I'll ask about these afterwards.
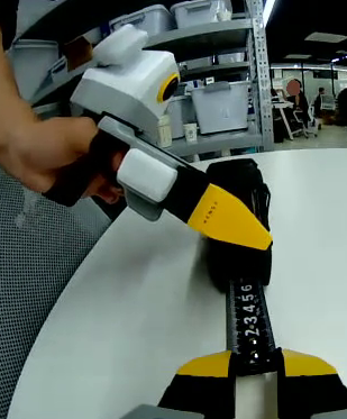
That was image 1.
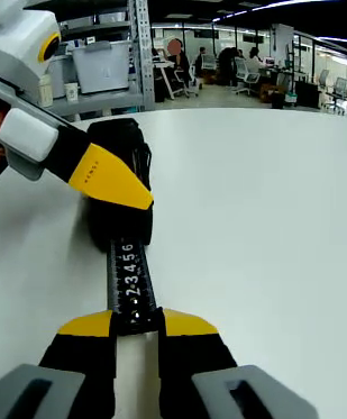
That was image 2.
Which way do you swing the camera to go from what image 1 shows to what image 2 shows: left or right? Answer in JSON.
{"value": "right"}
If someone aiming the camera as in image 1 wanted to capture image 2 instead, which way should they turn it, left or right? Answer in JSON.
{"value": "right"}
